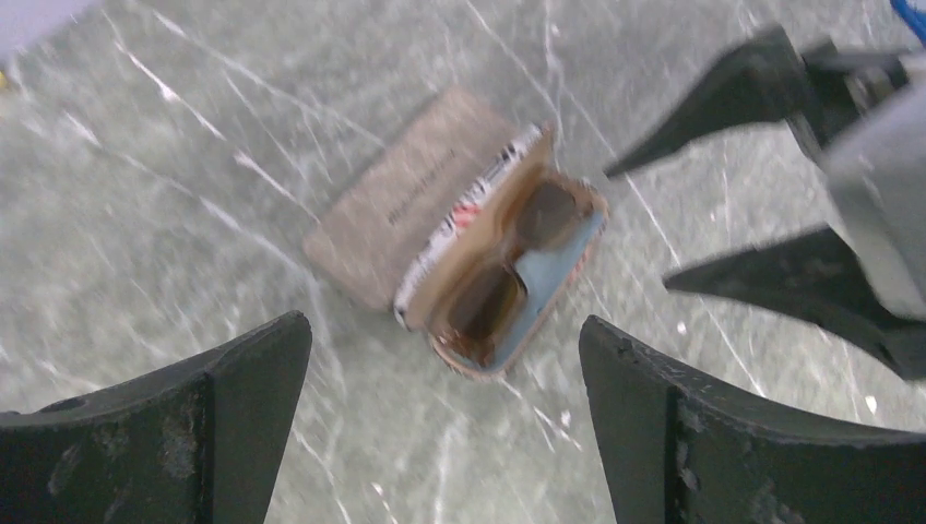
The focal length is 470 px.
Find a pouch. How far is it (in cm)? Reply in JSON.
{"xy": [413, 231], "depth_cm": 29.8}
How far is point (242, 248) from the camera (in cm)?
31.2
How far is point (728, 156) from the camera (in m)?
0.396
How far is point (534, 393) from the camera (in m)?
0.318
